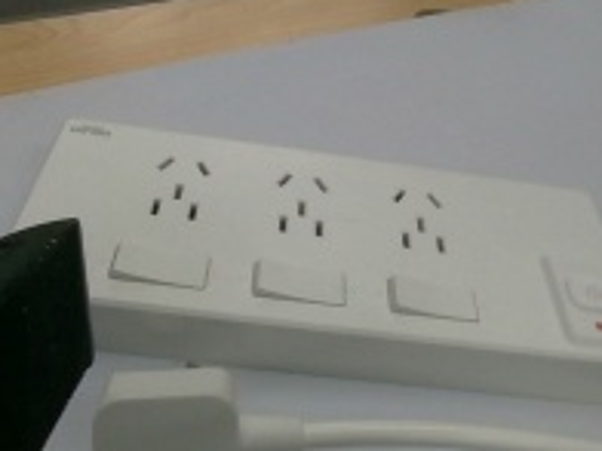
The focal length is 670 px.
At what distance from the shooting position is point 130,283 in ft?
0.668

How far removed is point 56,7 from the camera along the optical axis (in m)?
1.568

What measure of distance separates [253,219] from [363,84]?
0.149m

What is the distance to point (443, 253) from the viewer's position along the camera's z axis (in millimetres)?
235

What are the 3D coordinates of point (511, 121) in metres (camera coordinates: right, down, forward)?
(0.111, -0.055, 0.349)

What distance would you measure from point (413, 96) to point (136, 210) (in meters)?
0.181

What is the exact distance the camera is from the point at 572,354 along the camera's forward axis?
21.3cm

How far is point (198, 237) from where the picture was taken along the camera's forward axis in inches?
8.68

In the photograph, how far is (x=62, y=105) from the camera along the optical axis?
11.75 inches

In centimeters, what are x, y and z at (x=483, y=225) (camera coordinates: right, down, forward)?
(6.8, 0.0, 25.0)

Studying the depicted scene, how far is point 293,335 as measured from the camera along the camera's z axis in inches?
8.11

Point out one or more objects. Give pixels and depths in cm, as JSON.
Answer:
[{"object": "white plug", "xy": [167, 443], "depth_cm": 16.6}]

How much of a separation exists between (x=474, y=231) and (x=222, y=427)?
0.124 meters

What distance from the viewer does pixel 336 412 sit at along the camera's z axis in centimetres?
21.1

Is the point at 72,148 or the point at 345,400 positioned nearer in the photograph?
the point at 345,400

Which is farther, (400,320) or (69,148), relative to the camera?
(69,148)

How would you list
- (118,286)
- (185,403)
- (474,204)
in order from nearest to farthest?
(185,403)
(118,286)
(474,204)

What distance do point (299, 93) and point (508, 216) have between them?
0.424 ft
